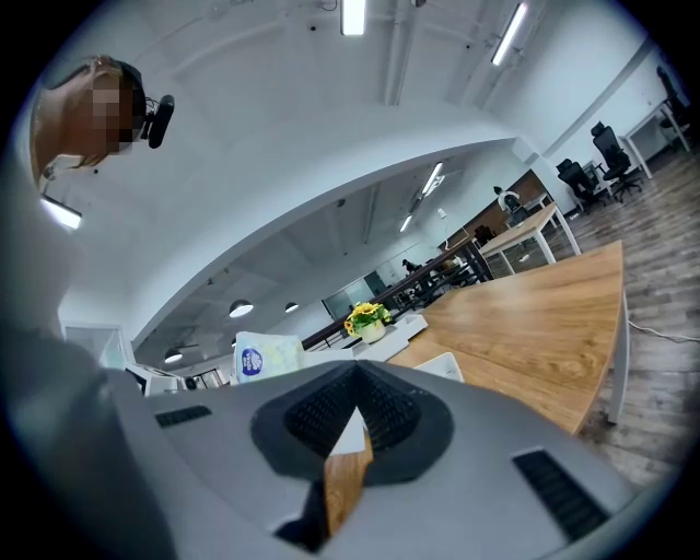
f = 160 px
Point (308, 155) is at a depth of 1.7 m.
As for point (245, 211) and point (431, 132), the farther away is point (431, 132).
Comparing how far point (464, 225) and point (348, 181) are from the camera, the farther is point (464, 225).
The distance from the camera to point (249, 318) is 5.9 m.
Relative to the camera, point (486, 364) sits at a depth of 0.3 m.
The distance from point (245, 211) to point (348, 181) is 1.1 m.
